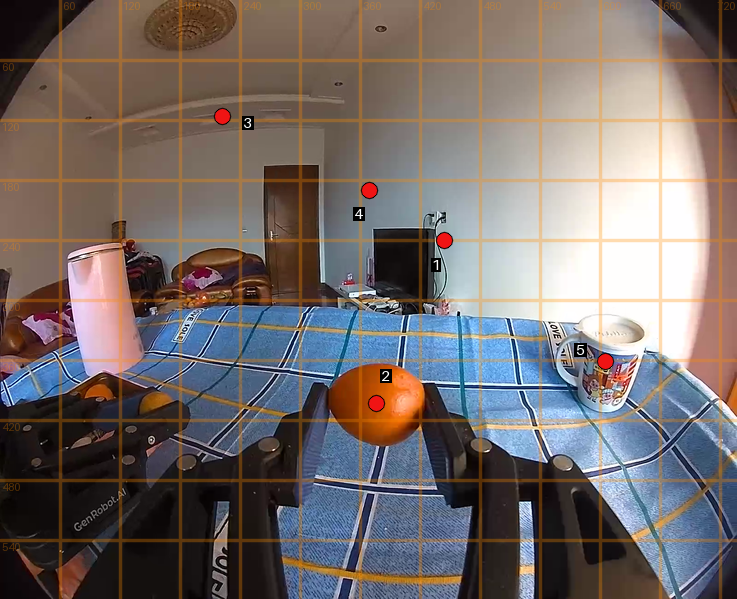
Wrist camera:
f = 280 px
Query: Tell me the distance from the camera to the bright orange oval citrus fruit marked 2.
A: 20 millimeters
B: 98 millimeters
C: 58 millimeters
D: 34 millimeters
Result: B
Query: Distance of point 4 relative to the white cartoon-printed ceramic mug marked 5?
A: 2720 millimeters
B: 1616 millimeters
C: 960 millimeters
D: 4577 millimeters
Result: A
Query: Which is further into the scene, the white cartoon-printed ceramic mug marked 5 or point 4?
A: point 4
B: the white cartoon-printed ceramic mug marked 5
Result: A
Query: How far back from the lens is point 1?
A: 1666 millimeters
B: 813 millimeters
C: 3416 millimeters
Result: A
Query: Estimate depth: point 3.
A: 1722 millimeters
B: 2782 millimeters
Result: B
